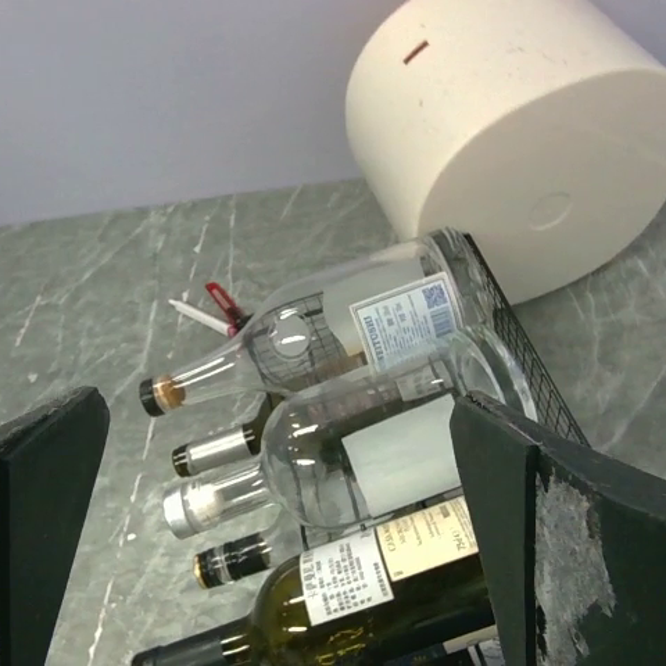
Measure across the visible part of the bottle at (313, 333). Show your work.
Real span ~ 25.7 cm
Edge pixels: (140, 395), (485, 272)
Apparent span = sqrt((485 - 140)**2 + (395 - 272)**2) = 366 px
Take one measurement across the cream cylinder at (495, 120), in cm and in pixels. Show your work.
Real span ~ 28.4 cm
Edge pixels: (365, 46), (655, 212)
Apparent span = sqrt((655 - 365)**2 + (212 - 46)**2) = 334 px
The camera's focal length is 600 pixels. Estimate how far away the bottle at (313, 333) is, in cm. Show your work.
Depth = focal length * real span / apparent span = 600 * 25.7 / 366 = 42.1 cm
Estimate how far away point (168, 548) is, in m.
0.55
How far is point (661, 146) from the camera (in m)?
0.45
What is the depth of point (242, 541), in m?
0.46
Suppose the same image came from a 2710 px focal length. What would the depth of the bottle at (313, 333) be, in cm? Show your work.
Depth = focal length * real span / apparent span = 2710 * 25.7 / 366 = 190.3 cm
